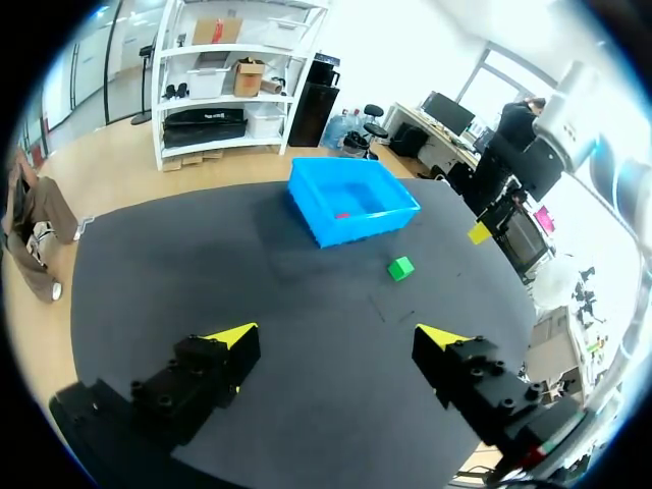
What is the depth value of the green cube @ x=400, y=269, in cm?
35.6 cm.
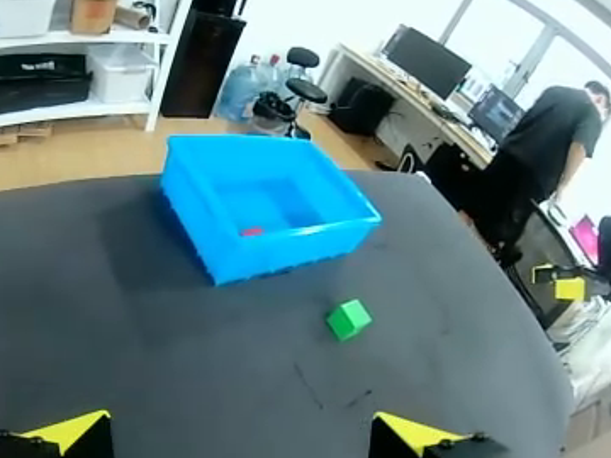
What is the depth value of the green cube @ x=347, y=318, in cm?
36.1 cm.
